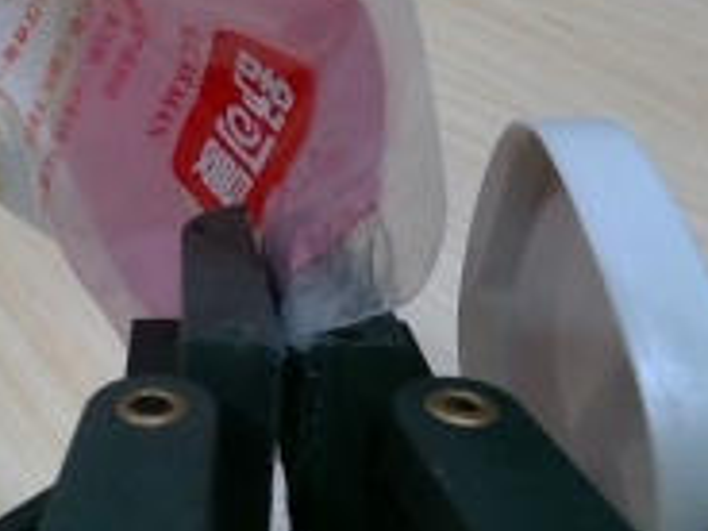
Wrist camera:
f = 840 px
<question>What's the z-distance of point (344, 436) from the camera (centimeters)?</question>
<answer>8.2</answer>
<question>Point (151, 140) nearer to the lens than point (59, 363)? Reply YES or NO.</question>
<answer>YES</answer>
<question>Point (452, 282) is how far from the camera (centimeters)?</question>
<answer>32.4</answer>
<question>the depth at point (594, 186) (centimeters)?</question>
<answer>11.1</answer>
